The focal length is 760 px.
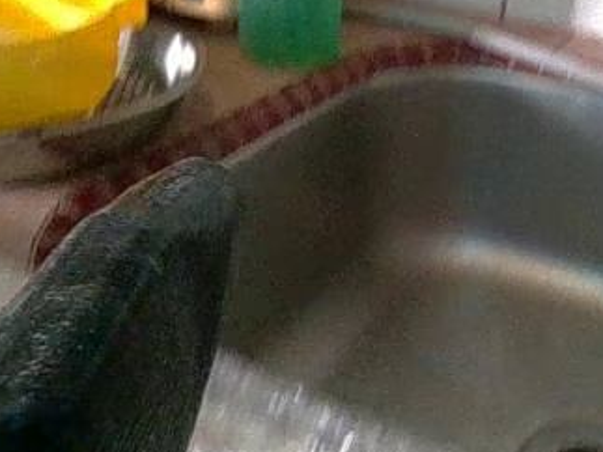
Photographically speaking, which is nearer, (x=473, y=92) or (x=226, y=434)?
(x=226, y=434)

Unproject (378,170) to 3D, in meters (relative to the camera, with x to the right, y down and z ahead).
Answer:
(0.050, -0.036, 0.487)

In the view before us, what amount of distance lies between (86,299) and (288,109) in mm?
346

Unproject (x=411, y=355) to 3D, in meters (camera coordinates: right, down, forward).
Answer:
(0.068, 0.079, 0.465)

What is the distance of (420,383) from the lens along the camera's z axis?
0.445m

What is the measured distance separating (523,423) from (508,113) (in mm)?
190

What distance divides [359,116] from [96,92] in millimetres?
173

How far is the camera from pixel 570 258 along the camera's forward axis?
1.607 feet

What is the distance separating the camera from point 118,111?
1.045ft

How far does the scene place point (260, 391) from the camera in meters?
0.186

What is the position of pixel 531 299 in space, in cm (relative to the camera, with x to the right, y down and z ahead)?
(15.4, 5.0, 49.5)

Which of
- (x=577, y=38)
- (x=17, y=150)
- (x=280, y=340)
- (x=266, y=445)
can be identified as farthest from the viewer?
(x=577, y=38)

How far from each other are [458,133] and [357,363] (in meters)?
0.161

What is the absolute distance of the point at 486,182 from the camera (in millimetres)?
498

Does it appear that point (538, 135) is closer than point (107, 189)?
No

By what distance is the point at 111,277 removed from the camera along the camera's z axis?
2.85 inches

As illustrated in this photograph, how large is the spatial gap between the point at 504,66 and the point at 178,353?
16.83 inches

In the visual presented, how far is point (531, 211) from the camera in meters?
0.492

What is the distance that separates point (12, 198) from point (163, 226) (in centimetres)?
24.9

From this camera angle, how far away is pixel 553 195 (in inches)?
18.80

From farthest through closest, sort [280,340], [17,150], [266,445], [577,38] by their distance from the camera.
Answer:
1. [577,38]
2. [280,340]
3. [17,150]
4. [266,445]

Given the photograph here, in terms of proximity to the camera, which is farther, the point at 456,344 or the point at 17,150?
the point at 456,344

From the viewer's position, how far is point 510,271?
0.507 metres
